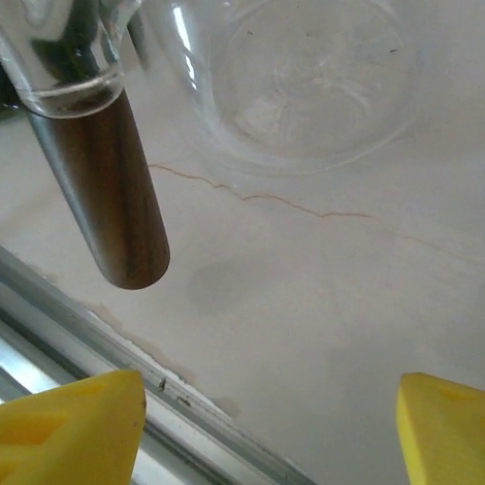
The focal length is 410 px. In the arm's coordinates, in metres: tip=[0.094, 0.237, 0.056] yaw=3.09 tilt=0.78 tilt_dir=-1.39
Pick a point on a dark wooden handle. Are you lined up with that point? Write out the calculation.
Dark wooden handle: pixel (107, 186)
Going straight down, the gripper lands at: (301, 385)
Offset right in the image ≈ -0.030 m
Offset up in the image ≈ 0.043 m
Image right, in the arm's axes = (cos(yaw), sin(yaw)) = (cos(3.09), sin(3.09)) = (-0.999, 0.052)
Image up, in the arm's axes = (-sin(yaw), cos(yaw)) = (-0.052, -0.999)
Move = offset right * image right + offset up * image up = -0.030 * (-0.999, 0.052) + 0.043 * (-0.052, -0.999) = (0.028, -0.045) m
New position = tip + move = (0.094, 0.237) + (0.028, -0.045) = (0.122, 0.192) m
Distance to move = sqrt(0.028^2 + (-0.045)^2) = 0.053 m
Lined up (within 0.02 m)? 0.053 >= 0.02, so no
